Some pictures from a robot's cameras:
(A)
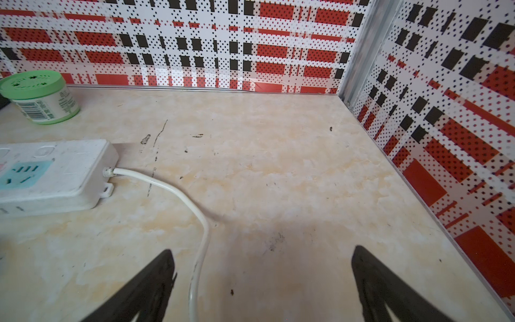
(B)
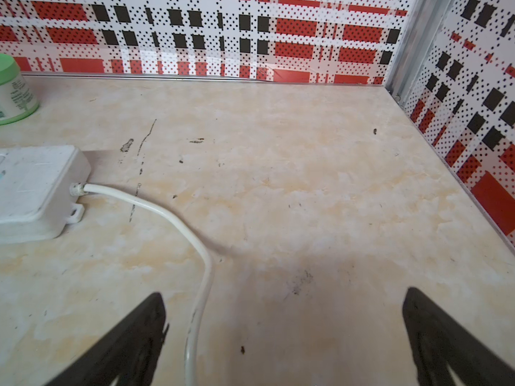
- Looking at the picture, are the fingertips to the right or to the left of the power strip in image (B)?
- right
